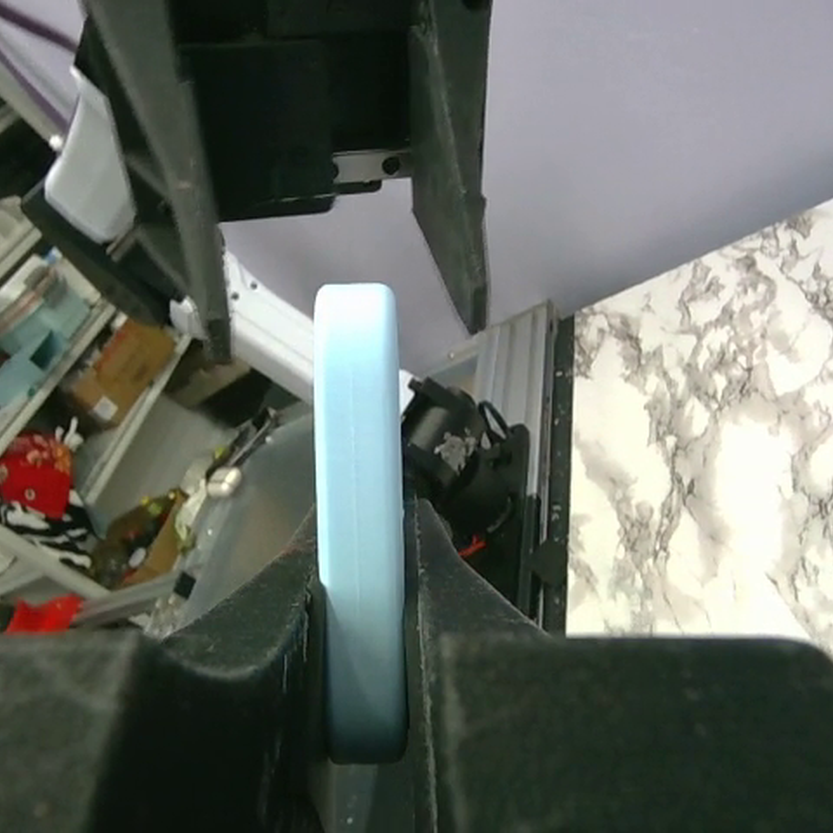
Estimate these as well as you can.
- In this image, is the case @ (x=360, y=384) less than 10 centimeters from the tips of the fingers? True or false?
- True.
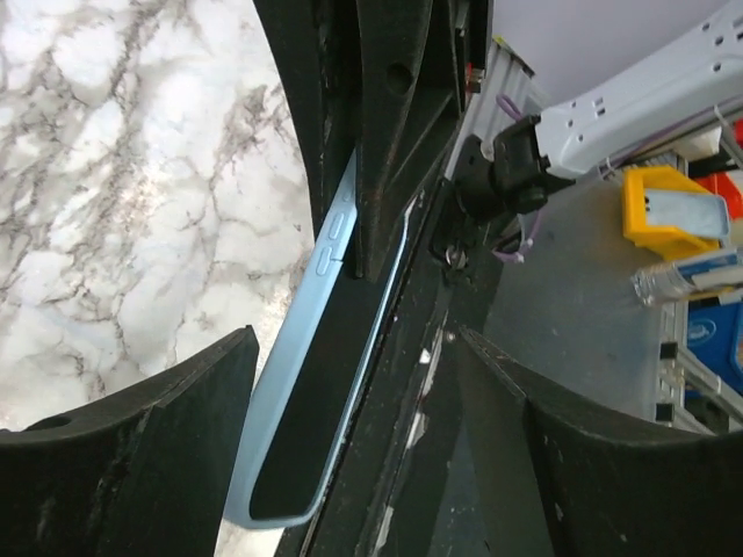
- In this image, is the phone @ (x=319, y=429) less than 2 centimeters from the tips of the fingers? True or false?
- False.
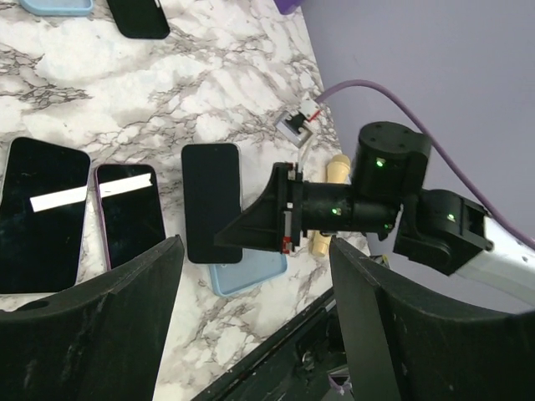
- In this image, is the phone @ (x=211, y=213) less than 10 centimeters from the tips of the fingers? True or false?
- False.
